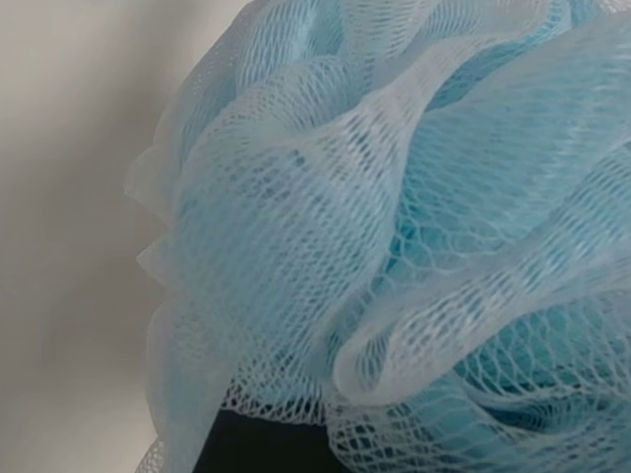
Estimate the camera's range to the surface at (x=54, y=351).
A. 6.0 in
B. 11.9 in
B.

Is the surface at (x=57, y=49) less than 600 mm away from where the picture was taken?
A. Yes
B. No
A.

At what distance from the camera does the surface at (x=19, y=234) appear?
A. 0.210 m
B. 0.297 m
B.

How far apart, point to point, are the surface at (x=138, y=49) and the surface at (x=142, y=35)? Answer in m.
0.007 m

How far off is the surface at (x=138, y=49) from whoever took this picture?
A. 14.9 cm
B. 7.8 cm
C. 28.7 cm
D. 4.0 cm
C.

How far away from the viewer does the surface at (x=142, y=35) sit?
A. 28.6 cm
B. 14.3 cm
A.

